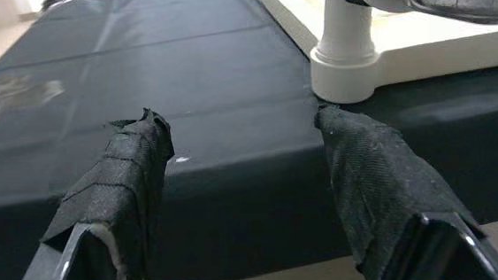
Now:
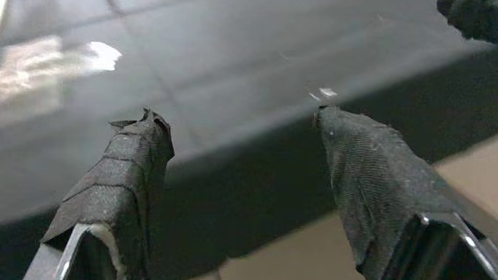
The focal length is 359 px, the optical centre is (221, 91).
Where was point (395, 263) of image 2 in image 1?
on the gripper
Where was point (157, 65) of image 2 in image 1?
[88, 100]
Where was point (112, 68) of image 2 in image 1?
[53, 99]
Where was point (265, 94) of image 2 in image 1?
hidden
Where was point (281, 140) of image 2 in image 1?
hidden
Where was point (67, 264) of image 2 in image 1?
on the gripper
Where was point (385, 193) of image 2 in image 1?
on the gripper
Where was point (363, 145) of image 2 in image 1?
on the gripper
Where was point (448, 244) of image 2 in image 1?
on the gripper
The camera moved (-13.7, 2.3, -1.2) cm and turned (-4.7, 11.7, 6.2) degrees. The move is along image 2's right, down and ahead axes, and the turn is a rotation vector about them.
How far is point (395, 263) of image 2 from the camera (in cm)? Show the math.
Same point in image 1: it moves with the camera, so can't triangulate
Estimated depth ≈ 6.5 cm
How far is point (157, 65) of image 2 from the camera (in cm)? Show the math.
Same point in image 1: (88, 100)
Lens distortion: small
With the camera's turn undone = (88, 100) rotated by (4.7, -11.7, -6.2) degrees = (-3, 90)
Parallax in x = -3 − 157 = -160 px
Pixels from centre = -3 − 221 = -224 px
Depth = (focal length × move right − pixels from centre × move ahead) / parallax = (359 × (-13.7) − (-224) × (-1.2)) / (-160) = (-4918.3 − 268.8) / (-160) = -5187.1 / (-160) = 32.4 cm
